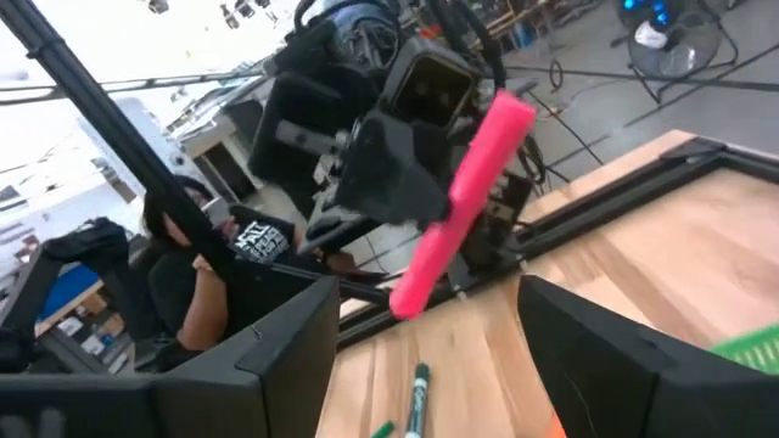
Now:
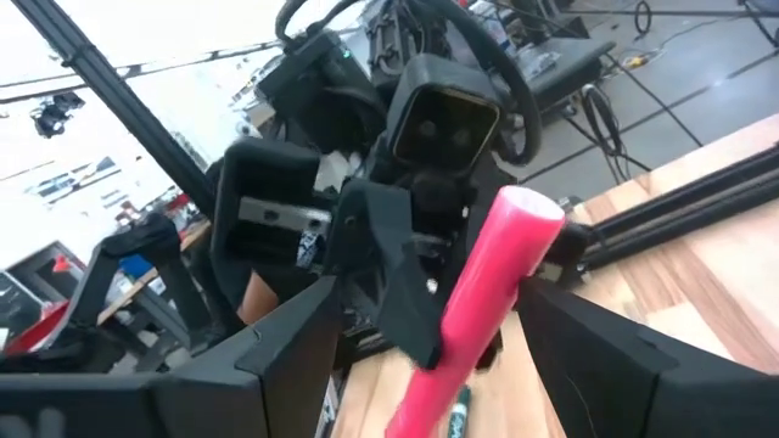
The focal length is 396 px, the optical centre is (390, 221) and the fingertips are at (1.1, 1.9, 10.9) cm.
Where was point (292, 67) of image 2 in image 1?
[303, 43]
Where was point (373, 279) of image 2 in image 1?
[383, 189]
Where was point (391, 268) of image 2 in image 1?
[405, 168]
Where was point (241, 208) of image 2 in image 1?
[278, 130]
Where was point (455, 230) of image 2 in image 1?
[439, 168]
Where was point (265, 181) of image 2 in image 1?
[301, 111]
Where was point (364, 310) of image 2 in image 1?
[376, 214]
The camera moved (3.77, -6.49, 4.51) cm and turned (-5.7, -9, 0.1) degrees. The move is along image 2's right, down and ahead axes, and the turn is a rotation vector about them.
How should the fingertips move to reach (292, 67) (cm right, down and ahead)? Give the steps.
Match in image 1: (303, 43)
Lens distortion: small
Without the rotation = (303, 43) rotated by (5.7, 9, -0.1) degrees = (363, -2)
Parallax in x = 363 - 292 = 71 px
Pixels from centre = 363 - 390 = -27 px
Depth = (focal length * move right - pixels from centre * move ahead) / parallax = (396 * 3.77 - (-27) * 4.51) / 71 = (1492.92 - (-121.77)) / 71 = 1614.69 / 71 = 22.7 cm
Right of the camera = (x - centre x) * depth / focal length = (292 - 390) * 22.7 / 396 = -5.6 cm
Down from the camera = (y - centre y) * depth / focal length = (67 - 221) * 22.7 / 396 = -8.8 cm
Offset = (right, down, depth) - fingertips = (-5.6, -8.8, 22.7) - (1.1, 1.9, 10.9) = (-6.7, -10.7, 11.8) cm
Would closing now pinch that exact spot? no
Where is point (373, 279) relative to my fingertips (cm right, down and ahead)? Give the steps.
Match in image 1: (383, 189)
Lens distortion: small
Without the rotation = (383, 189) rotated by (5.7, 9, -0.1) degrees = (446, 148)
Parallax in y = 148 - 279 = -131 px
Pixels from centre = 148 - 221 = -73 px
Depth = (focal length * move down - pixels from centre * move ahead) / parallax = (396 * (-6.49) - (-73) * 4.51) / (-131) = (-2570.04 - (-329.23)) / (-131) = -2240.81 / (-131) = 17.1 cm
Right of the camera = (x - centre x) * depth / focal length = (373 - 390) * 17.1 / 396 = -0.7 cm
Down from the camera = (y - centre y) * depth / focal length = (279 - 221) * 17.1 / 396 = 2.5 cm
Offset = (right, down, depth) - fingertips = (-0.7, 2.5, 17.1) - (1.1, 1.9, 10.9) = (-1.8, 0.6, 6.2) cm
Would closing now pinch that exact spot? no
